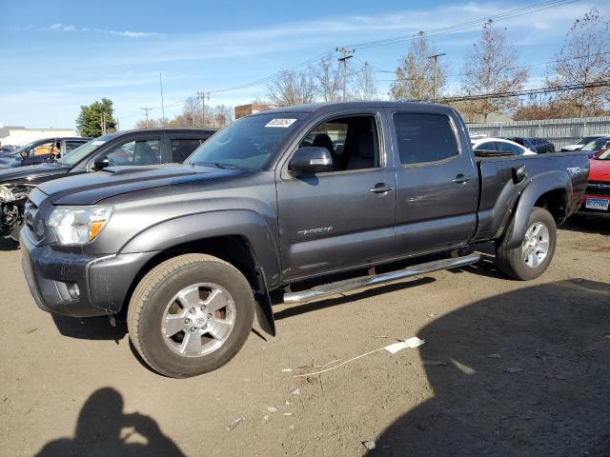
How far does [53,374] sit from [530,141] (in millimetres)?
21944

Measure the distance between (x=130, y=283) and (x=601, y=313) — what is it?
4.21 meters

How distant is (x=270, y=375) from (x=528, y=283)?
11.5 ft

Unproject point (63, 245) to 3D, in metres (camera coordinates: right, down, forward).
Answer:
(-1.57, 0.11, 3.12)

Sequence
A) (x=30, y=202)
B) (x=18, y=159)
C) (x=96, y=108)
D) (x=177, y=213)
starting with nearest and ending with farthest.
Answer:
1. (x=177, y=213)
2. (x=30, y=202)
3. (x=18, y=159)
4. (x=96, y=108)

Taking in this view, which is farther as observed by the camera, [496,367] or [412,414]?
[496,367]

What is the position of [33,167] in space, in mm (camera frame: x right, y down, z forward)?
(-4233, -960, 7508)

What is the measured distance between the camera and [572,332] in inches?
163

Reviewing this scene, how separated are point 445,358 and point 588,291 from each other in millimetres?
2489

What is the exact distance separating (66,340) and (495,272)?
4.75 m

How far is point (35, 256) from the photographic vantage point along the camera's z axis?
3215 mm

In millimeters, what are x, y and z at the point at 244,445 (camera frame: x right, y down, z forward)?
(-337, 1209, 2682)

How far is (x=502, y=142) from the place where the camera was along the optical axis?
47.4 ft

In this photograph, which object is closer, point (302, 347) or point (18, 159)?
point (302, 347)

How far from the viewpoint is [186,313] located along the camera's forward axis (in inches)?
131

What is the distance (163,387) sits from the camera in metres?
3.30

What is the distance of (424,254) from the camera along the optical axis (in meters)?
4.65

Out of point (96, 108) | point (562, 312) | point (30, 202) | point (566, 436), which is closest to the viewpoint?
point (566, 436)

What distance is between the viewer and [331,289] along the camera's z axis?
3.93 metres

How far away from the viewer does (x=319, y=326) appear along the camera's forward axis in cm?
431

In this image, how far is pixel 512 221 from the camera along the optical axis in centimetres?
521

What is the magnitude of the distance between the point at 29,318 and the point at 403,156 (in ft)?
12.6

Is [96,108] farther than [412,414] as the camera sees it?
Yes
